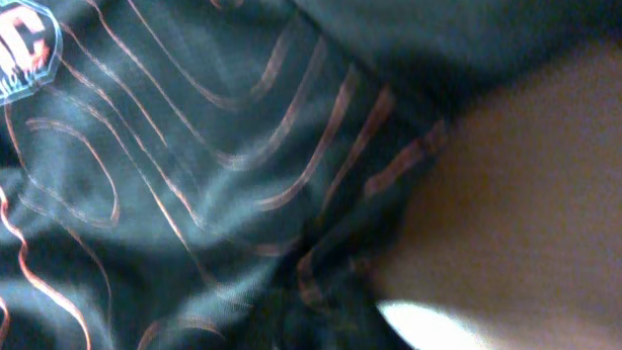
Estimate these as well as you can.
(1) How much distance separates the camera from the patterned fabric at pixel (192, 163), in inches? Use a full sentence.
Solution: The camera's distance to the patterned fabric at pixel (192, 163) comes out to 4.4 inches.
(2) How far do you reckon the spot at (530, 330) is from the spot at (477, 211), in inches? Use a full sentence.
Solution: The Euclidean distance from the spot at (530, 330) to the spot at (477, 211) measures 1.3 inches.
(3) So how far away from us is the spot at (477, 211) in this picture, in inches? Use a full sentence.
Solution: The camera depth at the spot at (477, 211) is 3.2 inches.
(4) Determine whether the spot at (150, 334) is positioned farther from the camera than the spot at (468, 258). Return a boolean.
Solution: True
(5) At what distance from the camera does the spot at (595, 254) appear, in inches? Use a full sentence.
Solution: Relative to the camera, the spot at (595, 254) sits at a depth of 3.0 inches.
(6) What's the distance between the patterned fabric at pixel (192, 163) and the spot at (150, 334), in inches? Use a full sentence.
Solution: The direct distance between the patterned fabric at pixel (192, 163) and the spot at (150, 334) works out to 2.7 inches.
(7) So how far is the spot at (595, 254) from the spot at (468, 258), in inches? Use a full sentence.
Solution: The actual distance between the spot at (595, 254) and the spot at (468, 258) is close to 1.1 inches.
